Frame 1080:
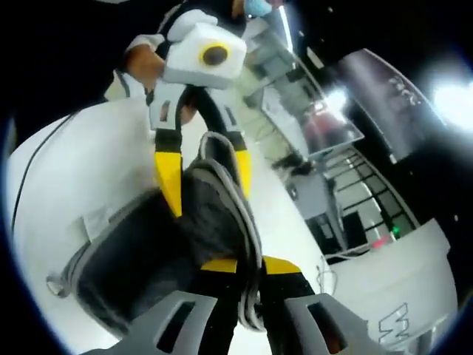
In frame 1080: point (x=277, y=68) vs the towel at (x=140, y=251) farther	Point (x=277, y=68)
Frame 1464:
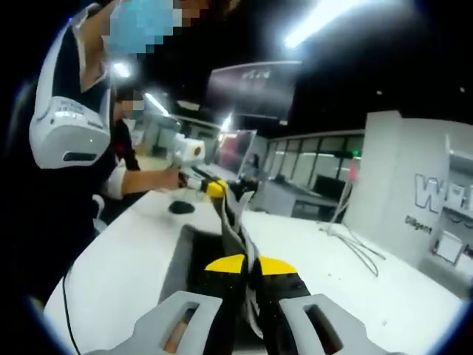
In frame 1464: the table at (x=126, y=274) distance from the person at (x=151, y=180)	28.2 cm
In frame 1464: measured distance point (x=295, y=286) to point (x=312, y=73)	287.4 cm
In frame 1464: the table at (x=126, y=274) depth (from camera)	17.8 cm
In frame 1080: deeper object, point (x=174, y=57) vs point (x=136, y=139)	Point (x=136, y=139)
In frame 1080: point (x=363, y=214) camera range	293.7 cm
